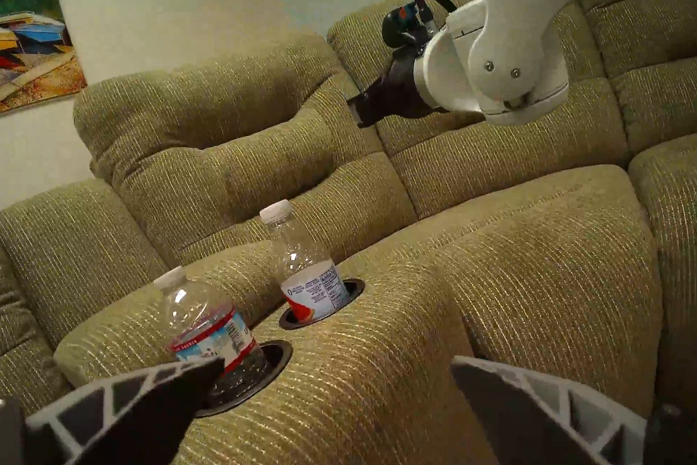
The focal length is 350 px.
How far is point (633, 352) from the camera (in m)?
0.410
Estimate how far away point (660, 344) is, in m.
0.444
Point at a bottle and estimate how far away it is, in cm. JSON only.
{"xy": [306, 273], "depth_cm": 37.1}
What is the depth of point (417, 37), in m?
0.328
